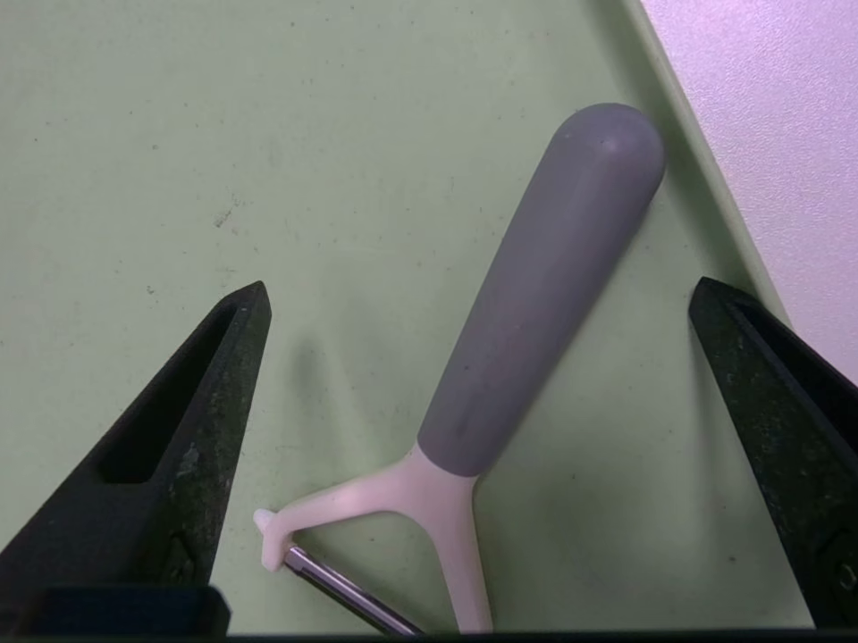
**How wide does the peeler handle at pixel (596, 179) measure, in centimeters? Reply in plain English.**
To grasp the peeler handle at pixel (596, 179), the gripper must open about 2.3 centimeters.

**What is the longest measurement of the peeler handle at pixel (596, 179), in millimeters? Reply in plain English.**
Physically, the peeler handle at pixel (596, 179) is about 89 millimeters in length.

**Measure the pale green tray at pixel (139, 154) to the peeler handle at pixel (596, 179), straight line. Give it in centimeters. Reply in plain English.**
In the real scene, the pale green tray at pixel (139, 154) and the peeler handle at pixel (596, 179) are separated by 12.4 centimeters, point to point.

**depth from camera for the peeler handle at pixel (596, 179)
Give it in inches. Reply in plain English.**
Looking through the camera, the peeler handle at pixel (596, 179) is about 4.4 inches away.

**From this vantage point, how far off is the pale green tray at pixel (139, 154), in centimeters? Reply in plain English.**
From the viewpoint of this photo, the pale green tray at pixel (139, 154) is 15.9 centimeters away.

